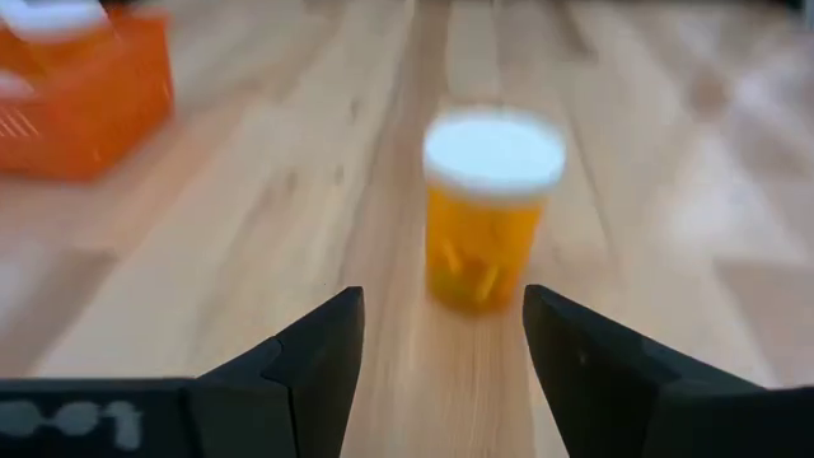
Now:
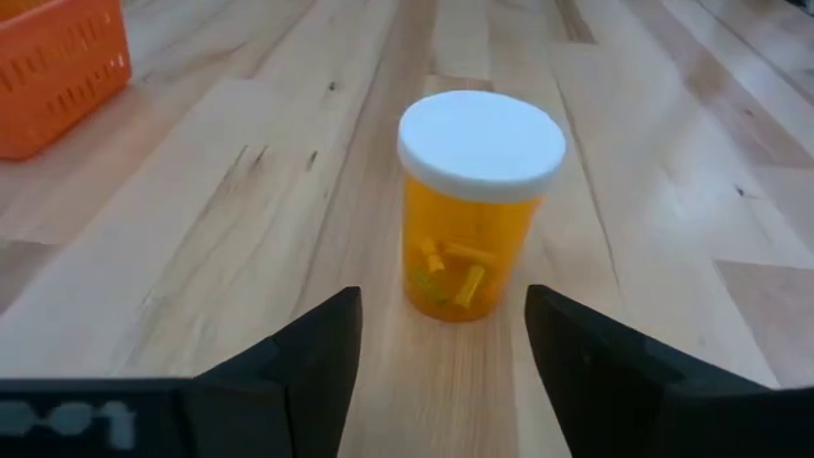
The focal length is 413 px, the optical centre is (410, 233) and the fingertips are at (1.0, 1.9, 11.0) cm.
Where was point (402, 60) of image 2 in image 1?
[418, 82]
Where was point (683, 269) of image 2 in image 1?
[683, 269]
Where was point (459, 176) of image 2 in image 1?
[475, 183]
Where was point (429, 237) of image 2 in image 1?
[449, 239]
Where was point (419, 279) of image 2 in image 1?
[440, 278]
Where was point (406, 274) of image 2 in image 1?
[428, 274]
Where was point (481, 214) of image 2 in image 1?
[494, 217]
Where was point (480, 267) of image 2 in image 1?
[494, 266]
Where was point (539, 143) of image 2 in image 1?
[542, 153]
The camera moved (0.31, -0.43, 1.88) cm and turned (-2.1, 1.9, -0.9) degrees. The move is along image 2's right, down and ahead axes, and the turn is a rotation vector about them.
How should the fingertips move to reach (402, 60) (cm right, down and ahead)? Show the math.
Same point in image 1: (418, 82)
Lens distortion: small
Corrected for the turn = (418, 82) rotated by (2.1, -1.9, 0.9) degrees = (407, 65)
Disparity in x = 407 − 402 = 5 px, too small to triangulate
Depth by eye ≈ 29.2 cm
Right of the camera = (x − centre x) × depth ÷ focal length = (402 − 410) × 29.2 ÷ 413 = -0.6 cm
Down from the camera = (y − centre y) × depth ÷ focal length = (60 − 233) × 29.2 ÷ 413 = -12.2 cm
Offset = (right, down, depth) − fingertips = (-0.6, -12.2, 29.2) − (1.0, 1.9, 11.0) = (-1.6, -14.1, 18.2) cm
Between the fingers? no
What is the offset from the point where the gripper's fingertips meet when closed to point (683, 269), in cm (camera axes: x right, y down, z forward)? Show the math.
Same point in image 1: (683, 269)
Lens distortion: small
Corrected for the turn = (683, 269) rotated by (2.1, -1.9, 0.9) degrees = (663, 257)
Disparity in x = 663 − 683 = -20 px
Pixels from centre = 663 − 410 = 253 px
Depth = (focal length × move right − pixels from centre × move ahead) ÷ disparity = (413 × 0.31 − 253 × 1.88) ÷ (-20) = (128.03 − 475.64) ÷ (-20) = -347.61 ÷ (-20) = 17.4 cm
Right of the camera ≈ 11.7 cm
Down from the camera ≈ 1.5 cm
Offset = (right, down, depth) − fingertips = (11.7, 1.5, 17.4) − (1.0, 1.9, 11.0) = (10.7, -0.4, 6.4) cm
Between the fingers? no
